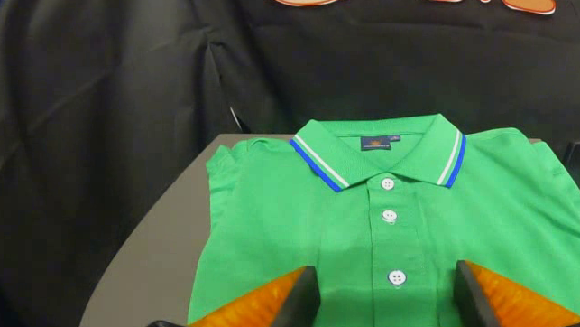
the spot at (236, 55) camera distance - 94 centimeters
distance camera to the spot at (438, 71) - 72 centimeters
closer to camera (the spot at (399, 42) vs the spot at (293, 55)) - The spot at (399, 42)
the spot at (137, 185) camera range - 91 centimeters
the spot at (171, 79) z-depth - 87 centimeters
